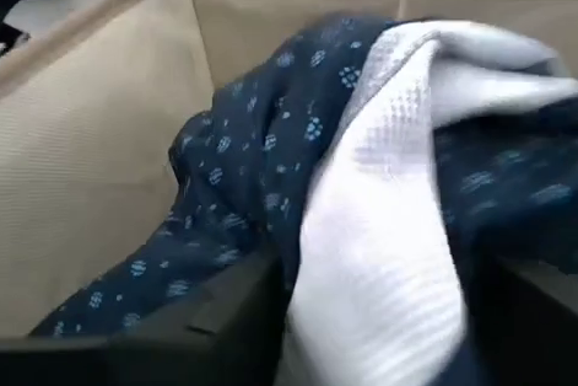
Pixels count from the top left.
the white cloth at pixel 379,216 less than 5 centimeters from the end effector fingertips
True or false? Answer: True
